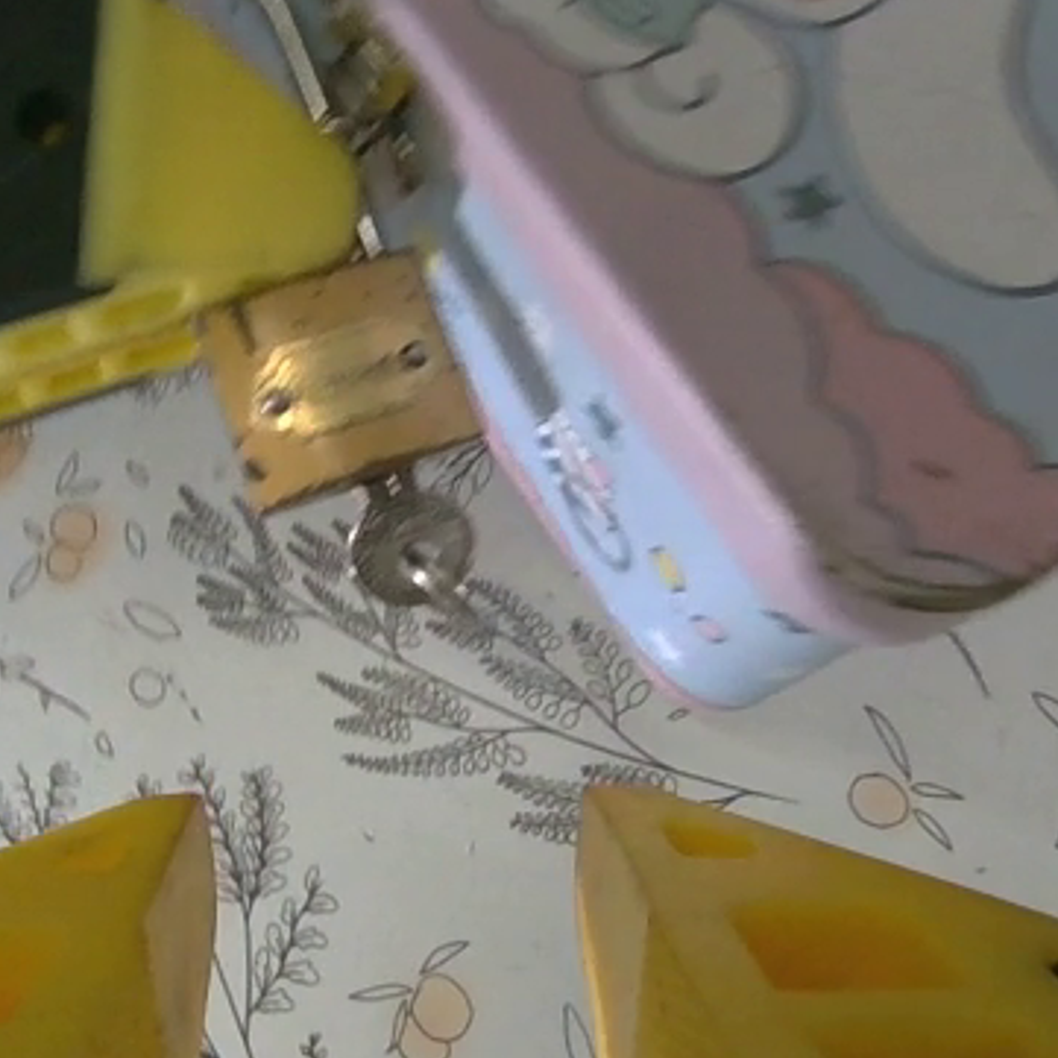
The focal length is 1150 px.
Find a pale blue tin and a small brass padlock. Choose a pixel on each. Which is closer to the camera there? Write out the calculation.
Pale blue tin: at (842, 150), depth ≈ 10.9 cm
Small brass padlock: at (338, 379), depth ≈ 13.7 cm
Depths: 10.9 < 13.7
Closer: pale blue tin
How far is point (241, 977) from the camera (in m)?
0.178
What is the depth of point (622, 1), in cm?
11.9
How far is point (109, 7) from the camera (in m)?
0.120
